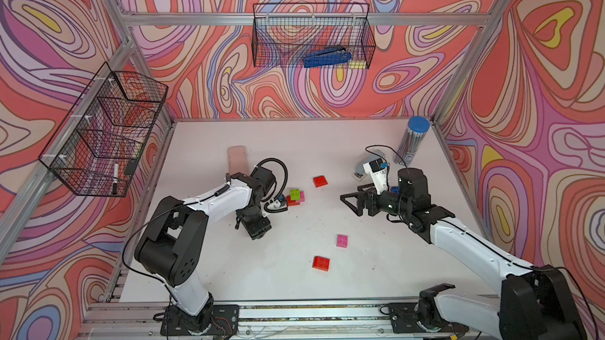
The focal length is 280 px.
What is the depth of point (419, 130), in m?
0.936
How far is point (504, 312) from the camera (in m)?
0.438
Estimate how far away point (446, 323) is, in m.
0.689
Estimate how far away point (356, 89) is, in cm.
116.0
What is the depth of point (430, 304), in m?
0.661
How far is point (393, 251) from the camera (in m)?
0.861
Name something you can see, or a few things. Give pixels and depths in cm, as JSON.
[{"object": "aluminium base rail", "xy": [311, 331], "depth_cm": 74.2}, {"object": "magenta lego brick", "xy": [343, 241], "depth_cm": 87.4}, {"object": "red lego brick", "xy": [322, 263], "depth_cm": 83.1}, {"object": "red lego brick", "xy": [319, 181], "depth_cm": 100.4}, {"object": "blue capped clear cylinder", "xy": [418, 126], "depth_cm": 92.9}, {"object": "grey small case", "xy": [356, 176], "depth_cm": 102.9}]
